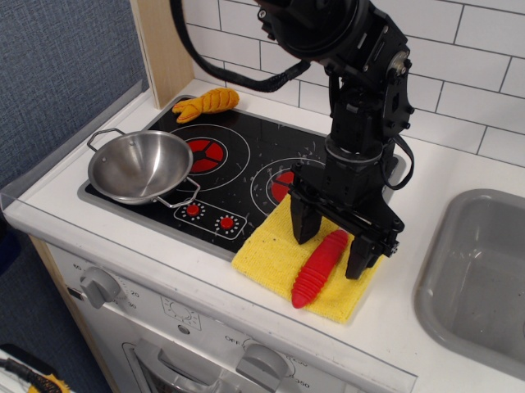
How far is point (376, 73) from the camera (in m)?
0.28
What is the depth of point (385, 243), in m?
0.36
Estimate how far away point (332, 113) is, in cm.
34.6
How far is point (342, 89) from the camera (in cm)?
34.0
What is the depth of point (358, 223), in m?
0.38
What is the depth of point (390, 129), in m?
0.33
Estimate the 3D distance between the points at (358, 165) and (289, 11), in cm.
15.2
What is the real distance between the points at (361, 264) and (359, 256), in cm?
0.7
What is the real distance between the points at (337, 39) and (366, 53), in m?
0.05
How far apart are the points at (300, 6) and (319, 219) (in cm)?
24.0
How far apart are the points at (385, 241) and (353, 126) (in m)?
0.09
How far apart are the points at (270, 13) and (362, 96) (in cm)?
11.7
